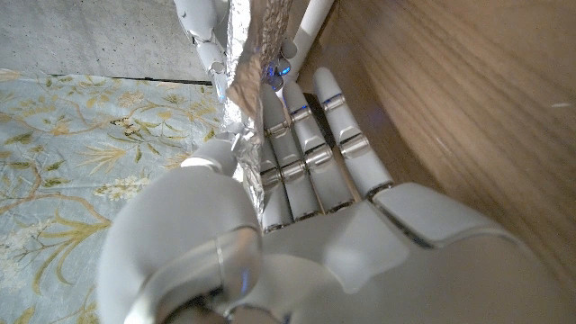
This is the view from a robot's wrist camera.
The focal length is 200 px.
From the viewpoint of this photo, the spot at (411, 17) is 16.3 centimetres away.
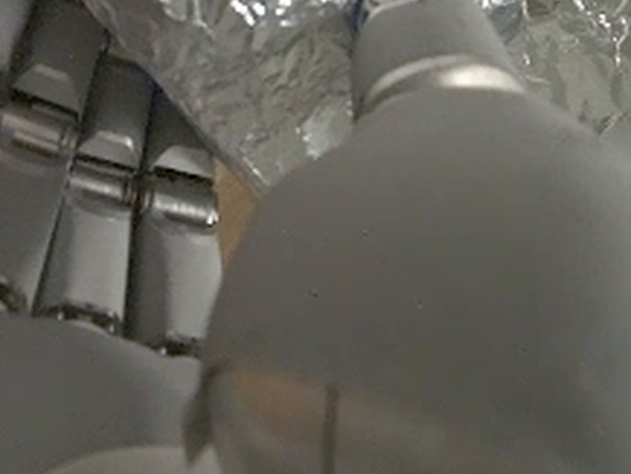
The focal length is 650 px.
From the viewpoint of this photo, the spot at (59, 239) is 10.2 centimetres away.
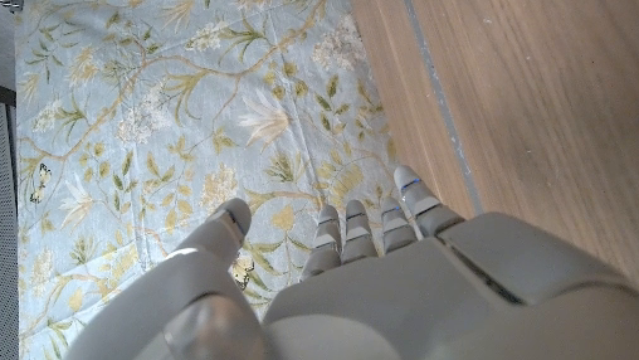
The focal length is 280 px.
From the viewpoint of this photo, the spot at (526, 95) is 17.4 centimetres away.
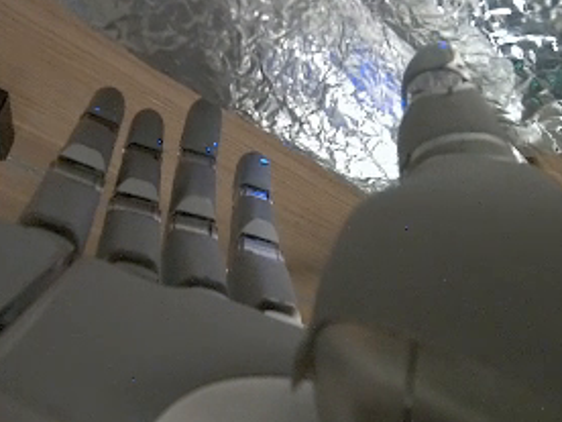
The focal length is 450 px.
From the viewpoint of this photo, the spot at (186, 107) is 25.5 centimetres away.
